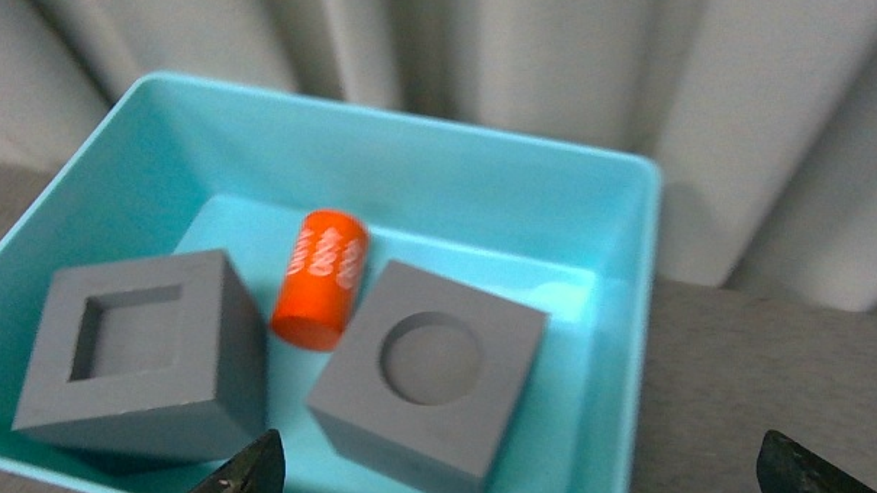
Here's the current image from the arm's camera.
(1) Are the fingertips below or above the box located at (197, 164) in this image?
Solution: below
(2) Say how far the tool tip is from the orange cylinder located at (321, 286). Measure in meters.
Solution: about 0.258 m
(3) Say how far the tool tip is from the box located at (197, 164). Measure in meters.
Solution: about 0.383 m
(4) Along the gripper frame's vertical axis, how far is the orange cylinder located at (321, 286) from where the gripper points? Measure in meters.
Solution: down 0.085 m
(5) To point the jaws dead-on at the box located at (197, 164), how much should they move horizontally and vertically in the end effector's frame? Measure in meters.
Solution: left 0.195 m, down 0.040 m
